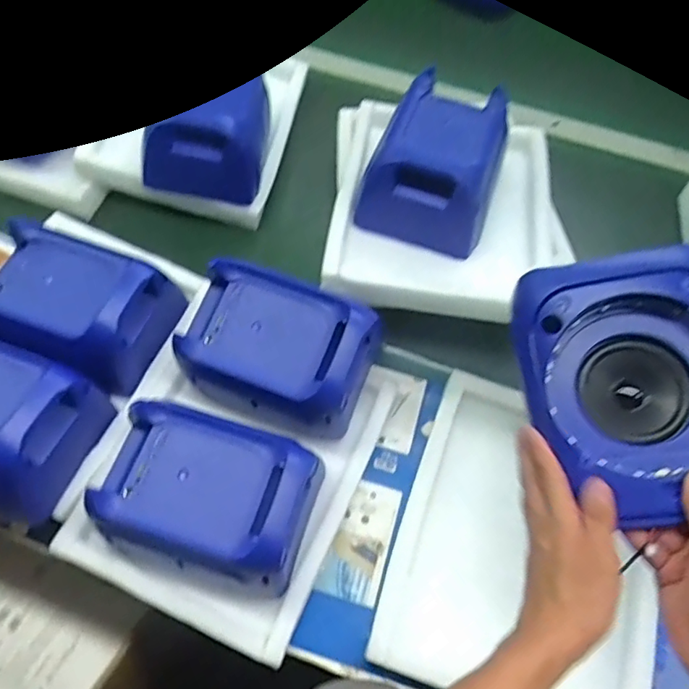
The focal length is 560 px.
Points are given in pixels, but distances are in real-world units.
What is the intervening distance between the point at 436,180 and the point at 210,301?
1.017 ft

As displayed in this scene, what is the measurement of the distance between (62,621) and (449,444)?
66.9 cm

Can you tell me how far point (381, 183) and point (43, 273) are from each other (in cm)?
43.7

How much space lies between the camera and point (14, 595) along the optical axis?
2.901 ft

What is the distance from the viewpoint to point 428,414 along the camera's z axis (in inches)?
28.87

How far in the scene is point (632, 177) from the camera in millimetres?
868

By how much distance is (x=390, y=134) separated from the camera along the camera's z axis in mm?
725

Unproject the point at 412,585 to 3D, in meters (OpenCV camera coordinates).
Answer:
(0.075, 0.269, 0.621)

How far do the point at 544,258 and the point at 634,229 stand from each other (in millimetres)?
346

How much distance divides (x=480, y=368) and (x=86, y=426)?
53.9cm

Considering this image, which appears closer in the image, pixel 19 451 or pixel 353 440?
pixel 19 451

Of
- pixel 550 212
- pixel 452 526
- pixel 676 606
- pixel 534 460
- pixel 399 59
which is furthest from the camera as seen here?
pixel 399 59

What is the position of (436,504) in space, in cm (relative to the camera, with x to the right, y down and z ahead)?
(11.0, 19.3, 66.9)

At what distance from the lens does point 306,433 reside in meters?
0.669

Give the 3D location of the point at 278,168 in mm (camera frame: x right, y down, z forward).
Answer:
(-109, -289, 916)

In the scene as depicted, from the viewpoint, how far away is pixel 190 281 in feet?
2.590

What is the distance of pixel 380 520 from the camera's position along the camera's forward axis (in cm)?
68.4

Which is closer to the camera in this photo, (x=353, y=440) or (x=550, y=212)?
(x=353, y=440)

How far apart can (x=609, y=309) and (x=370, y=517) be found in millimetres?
375

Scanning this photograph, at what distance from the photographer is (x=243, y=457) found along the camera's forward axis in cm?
59.4

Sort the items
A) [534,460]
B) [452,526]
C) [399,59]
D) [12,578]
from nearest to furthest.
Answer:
[534,460]
[452,526]
[12,578]
[399,59]

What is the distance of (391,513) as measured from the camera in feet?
2.249
